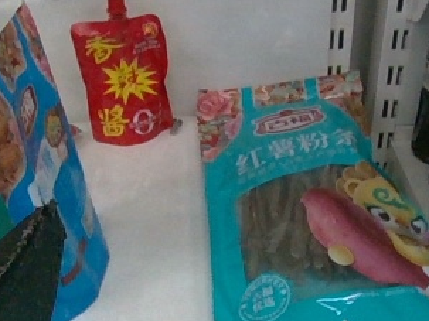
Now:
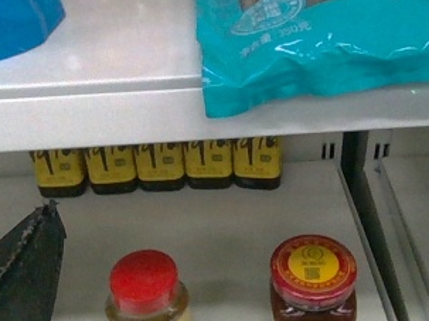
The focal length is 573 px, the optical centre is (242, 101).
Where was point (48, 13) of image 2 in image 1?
[99, 269]
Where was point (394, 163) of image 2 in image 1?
hidden
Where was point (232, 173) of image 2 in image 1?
hidden
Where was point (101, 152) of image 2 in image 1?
hidden
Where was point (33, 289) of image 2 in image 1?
on the gripper
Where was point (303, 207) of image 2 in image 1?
out of view
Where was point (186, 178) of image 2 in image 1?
hidden
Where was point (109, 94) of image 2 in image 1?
out of view
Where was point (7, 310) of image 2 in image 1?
on the gripper
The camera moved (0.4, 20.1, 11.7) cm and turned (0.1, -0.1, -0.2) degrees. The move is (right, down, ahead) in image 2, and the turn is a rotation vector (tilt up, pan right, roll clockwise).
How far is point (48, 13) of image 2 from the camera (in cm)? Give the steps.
In image 1: (99, 269)
Lens distortion: small
With the camera's turn undone = (99, 269) rotated by (-0.1, 0.1, 0.2) degrees = (99, 270)
Parallax in y = 270 - 13 = 257 px
Pixels from centre = 270 - 101 = 169 px
Depth = (focal length × move down - pixels from centre × move ahead) / parallax = (573 × 20.1 - 169 × 11.7) / 257 = (11517.3 - 1977.3) / 257 = 9540 / 257 = 37.1 cm
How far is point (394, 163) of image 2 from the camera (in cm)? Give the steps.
In image 1: hidden, so can't triangulate
Depth ≈ 77.5 cm
